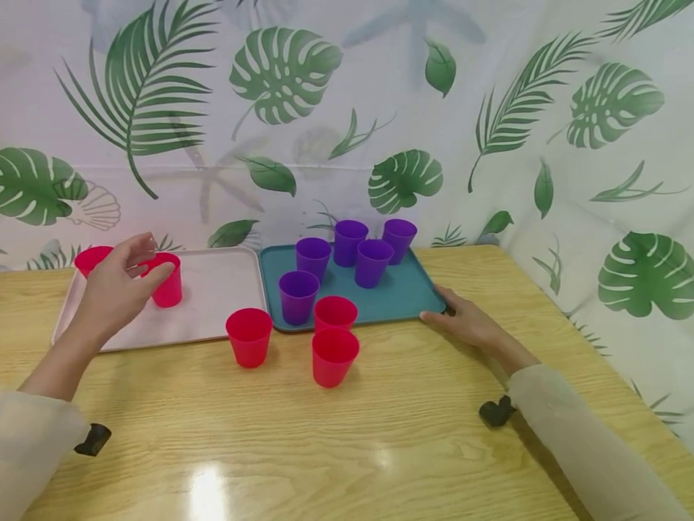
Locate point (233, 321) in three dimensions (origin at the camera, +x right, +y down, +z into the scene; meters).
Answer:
(-0.148, 0.089, 0.477)

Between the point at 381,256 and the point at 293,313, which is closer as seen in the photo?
the point at 293,313

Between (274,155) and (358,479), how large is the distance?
19.60 inches

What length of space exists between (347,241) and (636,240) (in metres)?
0.433

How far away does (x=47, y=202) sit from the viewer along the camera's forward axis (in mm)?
527

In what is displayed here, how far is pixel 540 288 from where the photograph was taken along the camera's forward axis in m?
0.742

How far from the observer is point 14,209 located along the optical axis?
0.517 m

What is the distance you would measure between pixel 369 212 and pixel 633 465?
0.513 metres

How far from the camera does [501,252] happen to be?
0.832 m

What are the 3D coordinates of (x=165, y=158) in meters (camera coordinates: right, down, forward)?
(-0.270, -0.168, 0.535)

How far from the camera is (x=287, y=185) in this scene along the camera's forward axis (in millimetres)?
625

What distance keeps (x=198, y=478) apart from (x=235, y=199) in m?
0.436

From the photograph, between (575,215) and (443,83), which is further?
(575,215)

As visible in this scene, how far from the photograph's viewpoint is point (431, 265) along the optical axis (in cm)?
75.7

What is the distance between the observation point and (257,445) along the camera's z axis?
443mm

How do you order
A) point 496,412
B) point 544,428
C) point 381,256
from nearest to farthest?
point 544,428
point 496,412
point 381,256

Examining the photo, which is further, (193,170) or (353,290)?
(353,290)

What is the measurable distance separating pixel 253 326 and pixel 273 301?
129 millimetres

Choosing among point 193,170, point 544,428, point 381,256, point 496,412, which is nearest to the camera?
point 544,428

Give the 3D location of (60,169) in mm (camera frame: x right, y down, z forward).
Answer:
(-408, -144, 501)

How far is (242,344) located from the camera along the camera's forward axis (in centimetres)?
48.3

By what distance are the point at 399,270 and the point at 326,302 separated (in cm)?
24.7

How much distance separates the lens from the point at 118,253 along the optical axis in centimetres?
39.9
